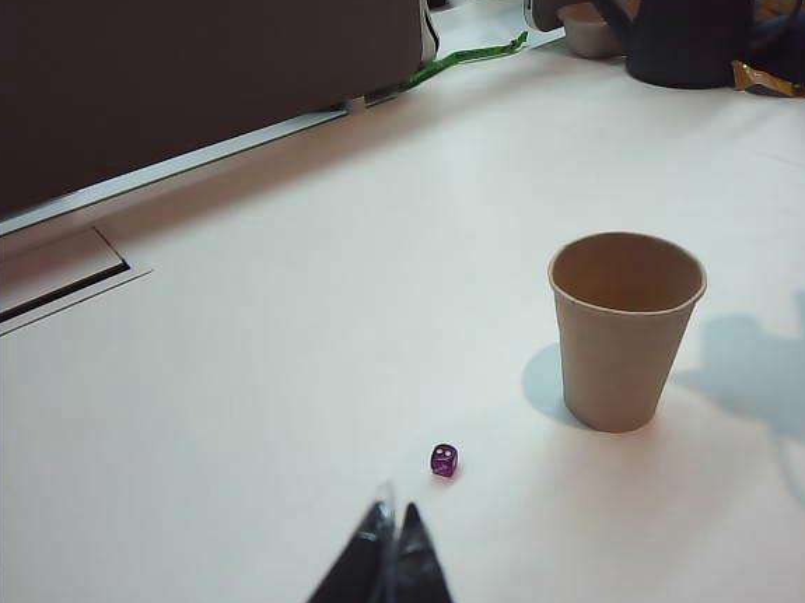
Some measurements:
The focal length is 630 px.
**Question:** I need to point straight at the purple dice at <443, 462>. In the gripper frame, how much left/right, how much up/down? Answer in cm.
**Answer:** Move 0.2 cm right and 16.8 cm down.

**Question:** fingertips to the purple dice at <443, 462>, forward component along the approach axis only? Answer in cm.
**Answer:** Still 17.9 cm.

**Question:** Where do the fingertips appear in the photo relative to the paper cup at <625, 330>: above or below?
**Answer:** In the photo, the fingertips are below the paper cup at <625, 330>.

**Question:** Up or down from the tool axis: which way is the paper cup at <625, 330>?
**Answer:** It's down.

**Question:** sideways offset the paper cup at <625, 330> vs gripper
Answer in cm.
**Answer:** Just about 8.7 cm right.

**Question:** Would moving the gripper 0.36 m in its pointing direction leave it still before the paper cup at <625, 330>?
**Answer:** No

